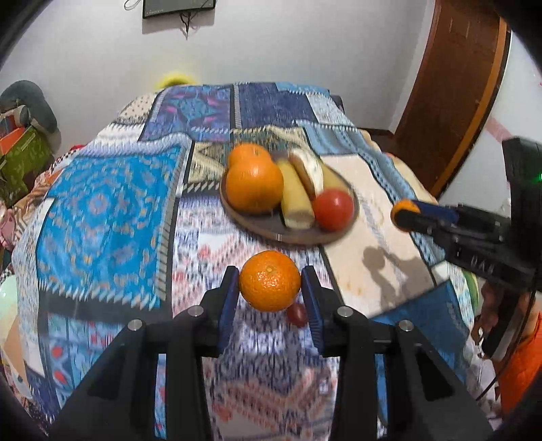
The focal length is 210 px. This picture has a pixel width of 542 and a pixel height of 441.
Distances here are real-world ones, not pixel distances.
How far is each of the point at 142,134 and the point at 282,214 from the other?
32.7cm

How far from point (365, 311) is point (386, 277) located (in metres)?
0.061

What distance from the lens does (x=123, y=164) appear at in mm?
275

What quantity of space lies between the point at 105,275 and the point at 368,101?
209.0 centimetres

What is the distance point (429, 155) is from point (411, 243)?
6.192 feet

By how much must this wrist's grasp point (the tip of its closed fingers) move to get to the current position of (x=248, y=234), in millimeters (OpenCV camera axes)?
(-26, -16, 109)

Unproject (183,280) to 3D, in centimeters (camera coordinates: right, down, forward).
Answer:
(-8.9, 6.3, 19.2)

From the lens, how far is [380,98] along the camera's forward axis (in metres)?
1.549

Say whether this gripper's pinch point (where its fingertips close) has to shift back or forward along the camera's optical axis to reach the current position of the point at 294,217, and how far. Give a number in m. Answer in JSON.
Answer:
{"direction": "forward", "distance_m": 0.103}

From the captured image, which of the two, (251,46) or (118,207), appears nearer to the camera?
(118,207)

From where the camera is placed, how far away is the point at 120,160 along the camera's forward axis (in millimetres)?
279

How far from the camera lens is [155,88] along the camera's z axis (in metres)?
0.924

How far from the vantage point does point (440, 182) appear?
991mm

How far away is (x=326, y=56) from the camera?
3.642 feet

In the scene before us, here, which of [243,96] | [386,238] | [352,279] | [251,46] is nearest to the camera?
[352,279]

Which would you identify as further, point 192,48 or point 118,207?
point 192,48

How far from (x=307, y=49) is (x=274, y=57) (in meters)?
0.240

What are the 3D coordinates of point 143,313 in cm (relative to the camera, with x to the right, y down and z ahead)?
(-12.3, 9.1, 15.8)

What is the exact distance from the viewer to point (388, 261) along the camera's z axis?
0.242 meters

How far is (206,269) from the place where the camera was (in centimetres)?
20.6

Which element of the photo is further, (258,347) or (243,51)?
(243,51)

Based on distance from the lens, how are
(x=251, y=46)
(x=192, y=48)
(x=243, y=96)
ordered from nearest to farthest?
(x=243, y=96) → (x=192, y=48) → (x=251, y=46)

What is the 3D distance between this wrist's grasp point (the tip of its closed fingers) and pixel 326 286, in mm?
102

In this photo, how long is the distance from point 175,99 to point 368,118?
1894mm

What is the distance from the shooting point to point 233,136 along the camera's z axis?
39.4cm

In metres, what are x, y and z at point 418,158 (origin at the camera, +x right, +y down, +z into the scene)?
(1.455, -0.596, 1.626)

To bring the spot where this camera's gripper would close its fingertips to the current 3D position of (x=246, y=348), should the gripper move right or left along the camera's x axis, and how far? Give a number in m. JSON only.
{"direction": "left", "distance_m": 0.022}
